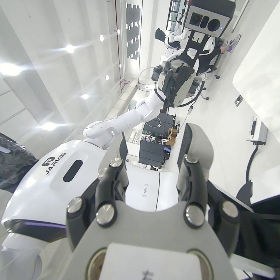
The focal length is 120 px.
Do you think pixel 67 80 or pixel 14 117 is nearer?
pixel 14 117

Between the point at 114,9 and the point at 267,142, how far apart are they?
787.1cm

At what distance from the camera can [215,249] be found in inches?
1.93

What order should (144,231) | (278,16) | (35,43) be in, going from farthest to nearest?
(35,43), (278,16), (144,231)

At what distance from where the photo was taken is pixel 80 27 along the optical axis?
4382mm

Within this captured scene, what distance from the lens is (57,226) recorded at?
0.34 metres

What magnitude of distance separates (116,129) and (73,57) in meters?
5.56

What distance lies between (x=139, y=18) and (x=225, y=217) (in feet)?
26.68

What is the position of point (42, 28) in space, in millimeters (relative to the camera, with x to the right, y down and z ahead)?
(-2912, -3363, 3612)

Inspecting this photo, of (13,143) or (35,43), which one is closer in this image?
(13,143)

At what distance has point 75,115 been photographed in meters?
5.46

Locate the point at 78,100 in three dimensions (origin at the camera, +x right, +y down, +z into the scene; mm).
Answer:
(-2636, -1771, 5334)

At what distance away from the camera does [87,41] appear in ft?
15.65

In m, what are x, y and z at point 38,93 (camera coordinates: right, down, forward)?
(-3.360, -1.586, 4.255)

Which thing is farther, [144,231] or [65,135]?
[65,135]

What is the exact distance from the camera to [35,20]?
11.292 feet

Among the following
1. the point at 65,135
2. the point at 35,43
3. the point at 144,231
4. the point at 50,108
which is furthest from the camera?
the point at 65,135

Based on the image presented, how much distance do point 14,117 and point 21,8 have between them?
118.05 inches

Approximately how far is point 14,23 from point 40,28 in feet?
1.99

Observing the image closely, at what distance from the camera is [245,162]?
113.1 cm

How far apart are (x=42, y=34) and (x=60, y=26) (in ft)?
2.24

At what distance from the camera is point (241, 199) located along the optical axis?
2.320 feet

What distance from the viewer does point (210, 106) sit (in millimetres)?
2185
